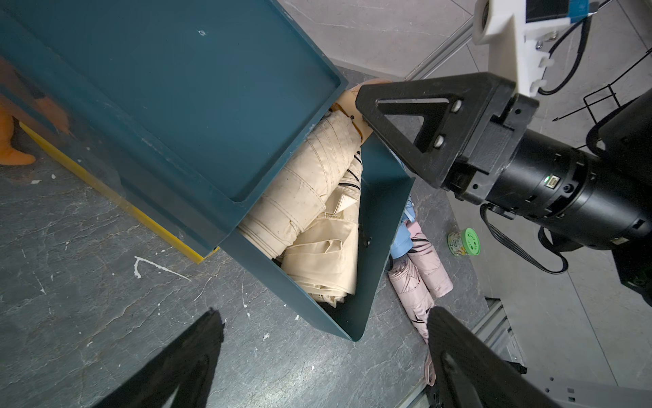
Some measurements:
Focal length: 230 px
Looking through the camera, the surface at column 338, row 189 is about 0.213 m away.
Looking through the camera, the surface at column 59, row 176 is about 0.263 m away.
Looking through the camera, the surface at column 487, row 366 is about 0.064 m away.
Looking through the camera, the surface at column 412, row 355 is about 0.458 m away.
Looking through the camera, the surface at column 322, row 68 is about 0.222 m away.
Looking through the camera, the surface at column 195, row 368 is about 0.081 m away.
